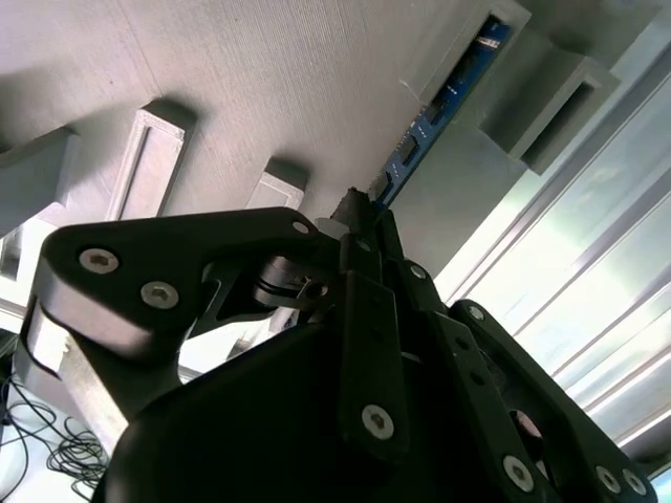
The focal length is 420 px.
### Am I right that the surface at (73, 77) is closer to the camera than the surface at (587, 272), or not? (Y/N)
Y

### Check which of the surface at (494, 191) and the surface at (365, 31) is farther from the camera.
the surface at (494, 191)

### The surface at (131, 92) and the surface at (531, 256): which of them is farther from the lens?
the surface at (531, 256)

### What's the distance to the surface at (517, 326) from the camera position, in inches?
8.3 inches

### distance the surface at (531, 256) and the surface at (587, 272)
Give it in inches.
1.2 inches

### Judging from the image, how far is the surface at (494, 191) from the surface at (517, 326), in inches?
3.2 inches

